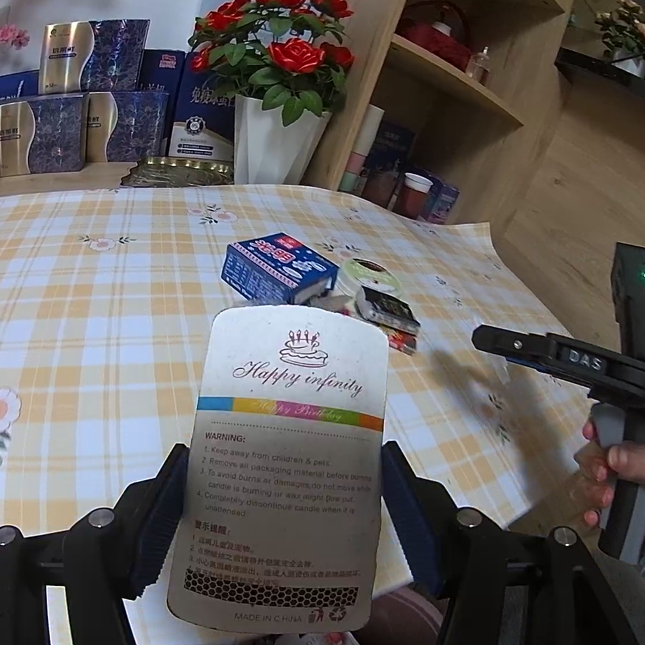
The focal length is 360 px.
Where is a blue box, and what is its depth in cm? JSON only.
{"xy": [271, 269], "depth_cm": 31.7}
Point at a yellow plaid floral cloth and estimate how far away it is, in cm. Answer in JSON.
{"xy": [14, 363], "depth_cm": 21.4}
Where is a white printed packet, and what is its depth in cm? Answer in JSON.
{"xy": [277, 535], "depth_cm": 9.4}
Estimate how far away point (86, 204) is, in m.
0.41
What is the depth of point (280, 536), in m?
0.09
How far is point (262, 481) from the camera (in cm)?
10.0
